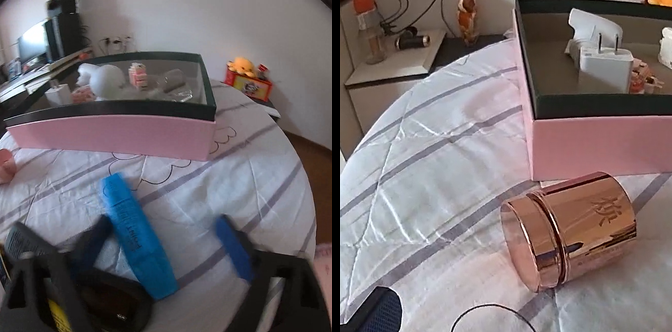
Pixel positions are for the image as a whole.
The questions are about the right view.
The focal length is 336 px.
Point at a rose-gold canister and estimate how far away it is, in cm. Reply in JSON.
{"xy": [570, 232], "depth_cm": 13.7}
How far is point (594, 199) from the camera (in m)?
0.145
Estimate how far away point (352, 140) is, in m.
1.001
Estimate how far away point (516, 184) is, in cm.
20.5
